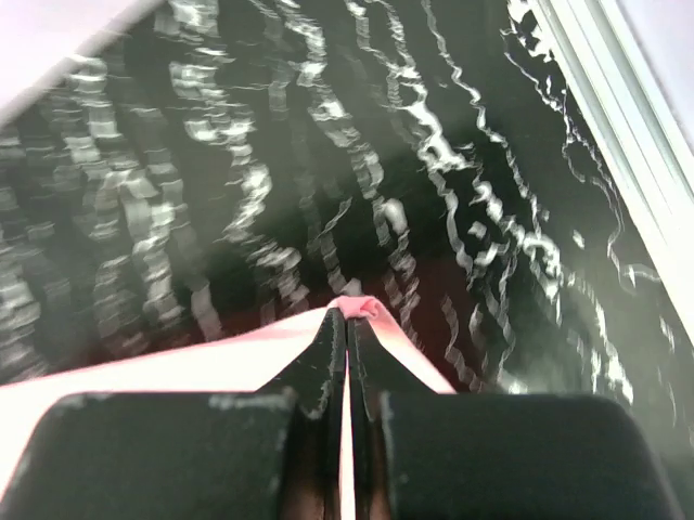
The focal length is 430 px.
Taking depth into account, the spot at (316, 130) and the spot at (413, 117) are 0.081 m apart.
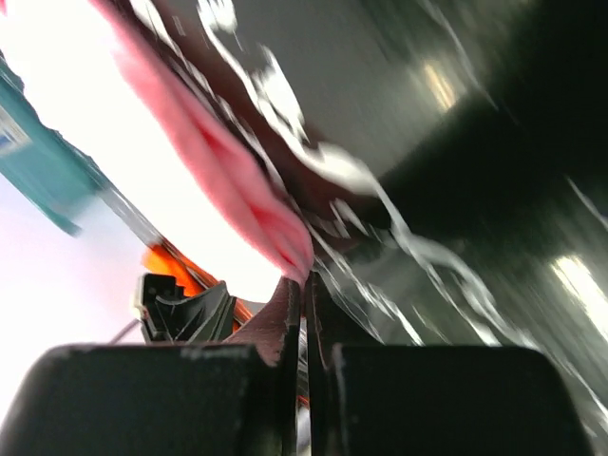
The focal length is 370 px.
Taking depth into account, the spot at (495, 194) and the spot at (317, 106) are 0.050 m apart.
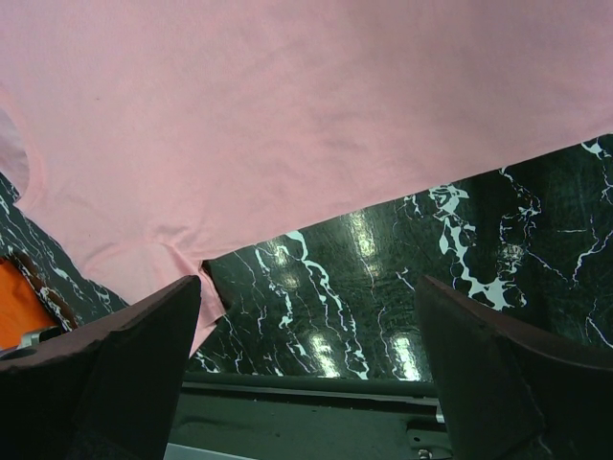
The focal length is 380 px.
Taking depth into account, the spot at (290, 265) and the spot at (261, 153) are 0.107 m apart.
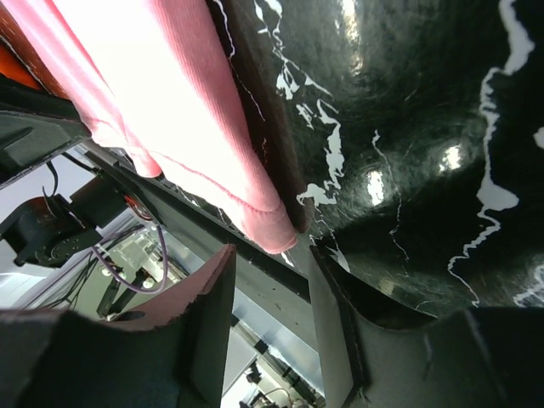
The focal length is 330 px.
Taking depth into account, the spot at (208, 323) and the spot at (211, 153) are 0.064 m apart.
